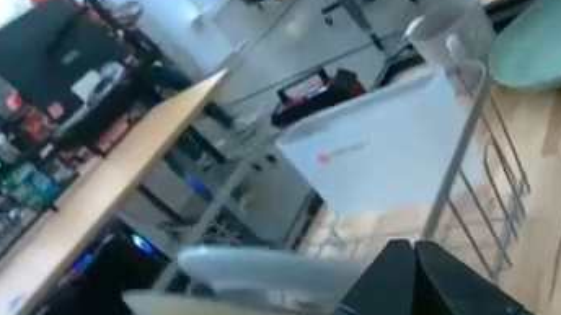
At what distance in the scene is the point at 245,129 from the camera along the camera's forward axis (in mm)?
3737

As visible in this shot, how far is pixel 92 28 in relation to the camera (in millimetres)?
3108

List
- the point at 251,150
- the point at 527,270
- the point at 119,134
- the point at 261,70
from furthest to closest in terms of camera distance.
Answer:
1. the point at 261,70
2. the point at 251,150
3. the point at 119,134
4. the point at 527,270

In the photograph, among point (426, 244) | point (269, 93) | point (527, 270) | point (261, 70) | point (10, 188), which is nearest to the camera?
point (426, 244)

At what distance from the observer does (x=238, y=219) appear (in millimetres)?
2553

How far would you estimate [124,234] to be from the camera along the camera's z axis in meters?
2.715

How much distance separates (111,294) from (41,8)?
153.9 centimetres

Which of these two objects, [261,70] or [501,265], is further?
[261,70]

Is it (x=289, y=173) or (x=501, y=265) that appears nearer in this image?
(x=501, y=265)

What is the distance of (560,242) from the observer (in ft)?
1.299

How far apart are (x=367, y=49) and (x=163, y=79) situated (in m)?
1.281

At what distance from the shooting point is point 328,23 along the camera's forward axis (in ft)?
14.728

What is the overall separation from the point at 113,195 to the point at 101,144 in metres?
1.129

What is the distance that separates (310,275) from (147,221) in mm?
3124

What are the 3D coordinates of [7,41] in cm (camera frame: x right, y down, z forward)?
(-132.1, -56.6, 283.8)

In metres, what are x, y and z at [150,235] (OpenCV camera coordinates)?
(-0.745, 0.463, 3.252)

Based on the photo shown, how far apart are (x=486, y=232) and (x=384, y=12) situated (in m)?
3.577

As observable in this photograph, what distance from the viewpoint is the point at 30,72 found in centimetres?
289.6

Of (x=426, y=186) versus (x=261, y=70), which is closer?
(x=426, y=186)

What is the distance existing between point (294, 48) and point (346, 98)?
2.310 metres

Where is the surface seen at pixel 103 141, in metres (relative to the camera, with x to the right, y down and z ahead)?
(-0.945, -0.086, 3.064)

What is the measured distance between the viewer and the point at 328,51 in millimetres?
3943

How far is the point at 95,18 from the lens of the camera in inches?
122.57
